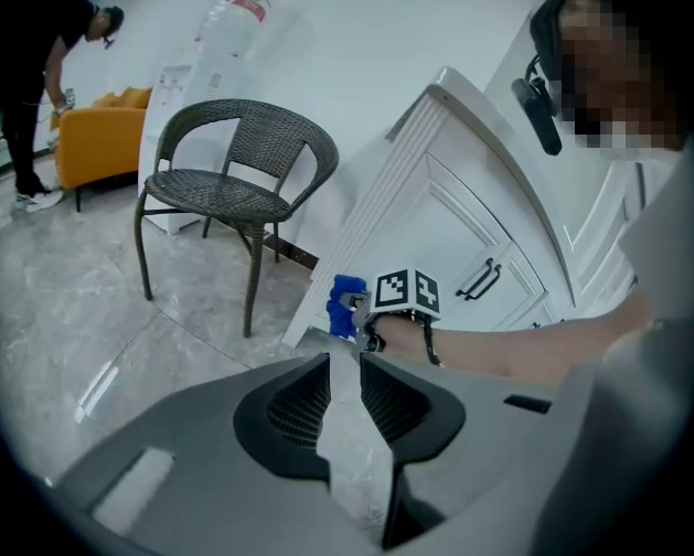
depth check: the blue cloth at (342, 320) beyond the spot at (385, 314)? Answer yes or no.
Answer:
yes
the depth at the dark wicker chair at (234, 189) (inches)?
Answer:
~16.8 in
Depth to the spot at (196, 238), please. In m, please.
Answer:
~0.687 m
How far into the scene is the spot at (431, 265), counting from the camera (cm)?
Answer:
~34.5 cm
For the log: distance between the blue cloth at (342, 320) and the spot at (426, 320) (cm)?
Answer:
~18.7 cm
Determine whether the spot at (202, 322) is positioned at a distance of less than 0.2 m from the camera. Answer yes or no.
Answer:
no
